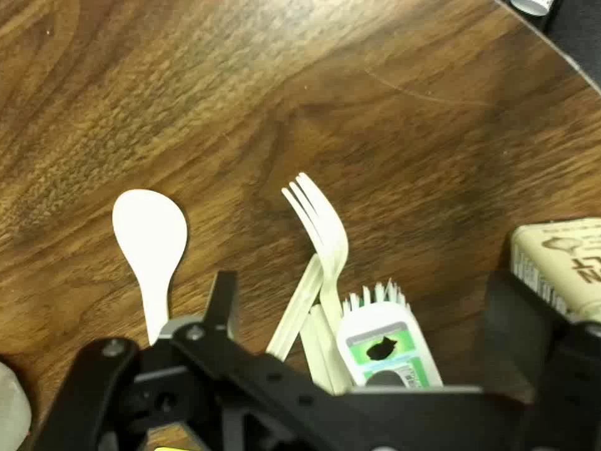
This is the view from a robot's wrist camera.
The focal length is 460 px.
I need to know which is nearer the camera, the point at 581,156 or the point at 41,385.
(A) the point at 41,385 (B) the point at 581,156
B
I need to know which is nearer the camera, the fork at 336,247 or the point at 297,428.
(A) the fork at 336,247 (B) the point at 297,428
B
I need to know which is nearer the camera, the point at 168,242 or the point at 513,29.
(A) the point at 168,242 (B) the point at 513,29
B
